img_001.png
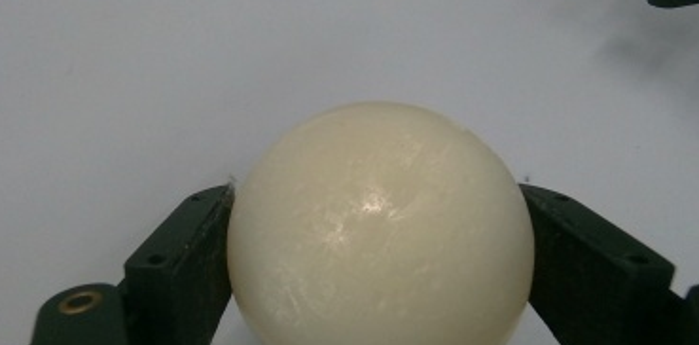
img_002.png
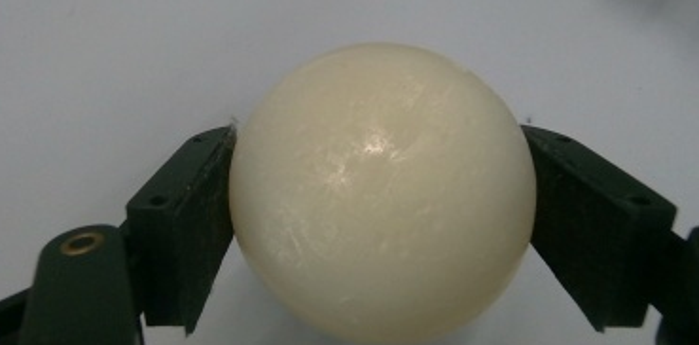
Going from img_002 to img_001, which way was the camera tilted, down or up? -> up
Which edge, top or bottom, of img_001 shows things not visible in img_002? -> top
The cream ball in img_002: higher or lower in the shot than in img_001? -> higher
